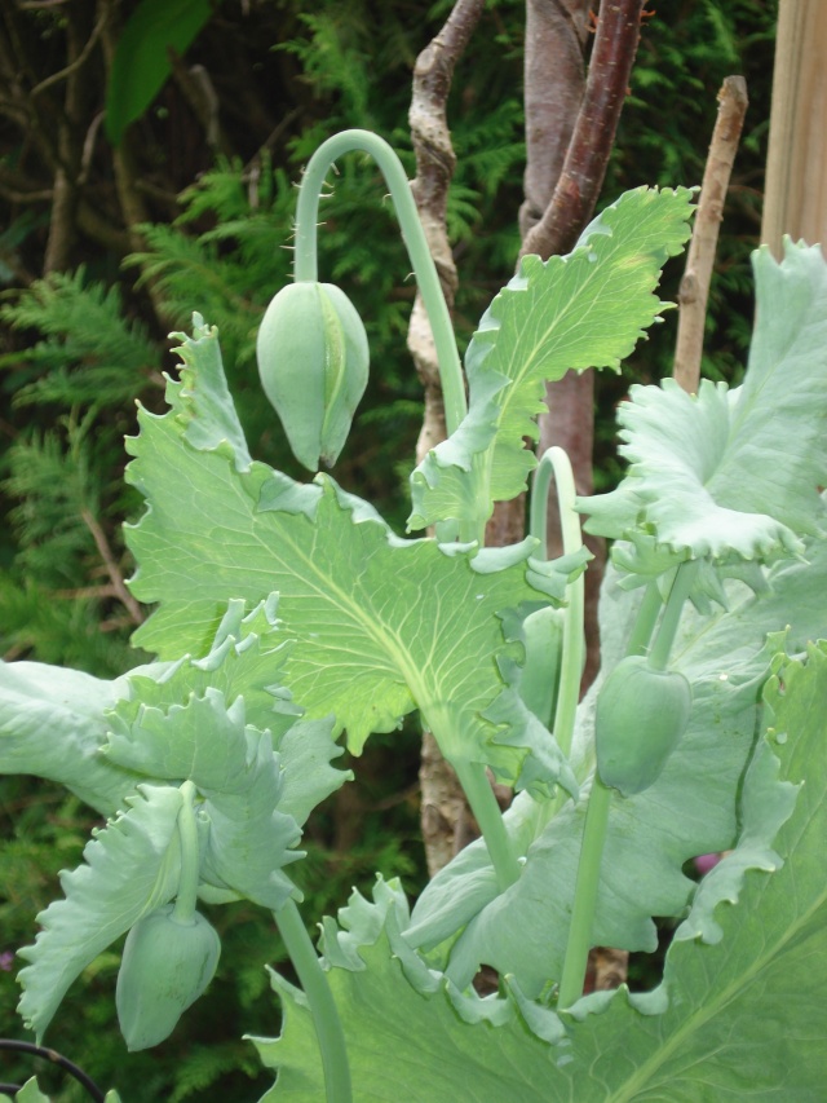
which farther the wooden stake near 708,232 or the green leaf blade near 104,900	the wooden stake
